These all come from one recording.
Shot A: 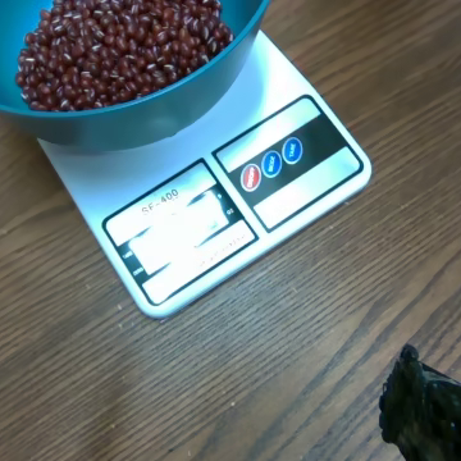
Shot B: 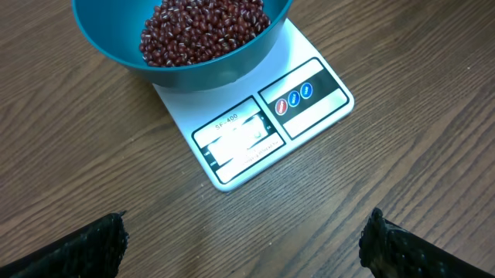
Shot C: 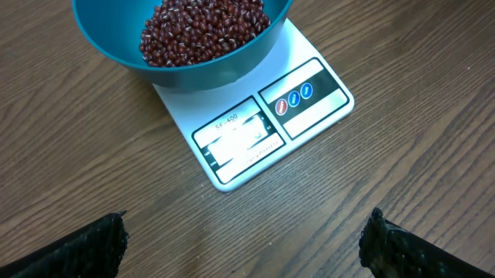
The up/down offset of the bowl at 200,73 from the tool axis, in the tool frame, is 1.5 inches up.
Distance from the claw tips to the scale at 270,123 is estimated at 5.7 inches.
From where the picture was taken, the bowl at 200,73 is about 6.5 inches away.
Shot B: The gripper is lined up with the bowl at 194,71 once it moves 1.3 inches to the left and 1.6 inches up.
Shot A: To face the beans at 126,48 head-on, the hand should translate 1.5 inches to the left and 2.5 inches up.
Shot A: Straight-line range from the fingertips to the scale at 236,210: 5.6 inches.
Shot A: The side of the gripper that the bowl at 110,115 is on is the left.
